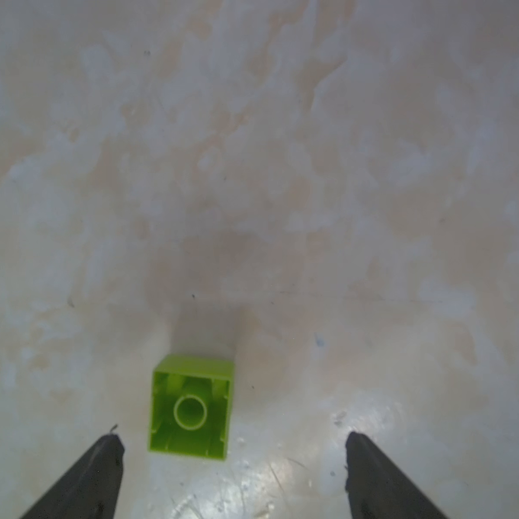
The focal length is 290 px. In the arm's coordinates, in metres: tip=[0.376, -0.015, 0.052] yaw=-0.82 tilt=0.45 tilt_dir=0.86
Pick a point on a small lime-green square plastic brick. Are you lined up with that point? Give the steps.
Small lime-green square plastic brick: at (190, 408)
Spot straight below the gripper: (241, 389)
Gap right in the picture ≈ -0.020 m
Gap up in the picture ≈ -0.001 m
Picture right, in the arm's axes = (cos(yaw), sin(yaw)) = (cos(-0.82), sin(-0.82)) = (0.682, -0.731)
Picture up, in the arm's axes = (-sin(yaw), cos(yaw)) = (0.731, 0.682)
Move = gap right × picture right + gap up × picture up = -0.020 × (0.682, -0.731) + (-0.001) × (0.731, 0.682) = (-0.014, 0.014) m
Target = tip + move = (0.376, -0.015) + (-0.014, 0.014) = (0.362, -0.001) m
Length of the move = √((-0.014)² + 0.014²) = 0.01980 m
Lined up (within 0.02 m)? 0.01980 < 0.02, so yes
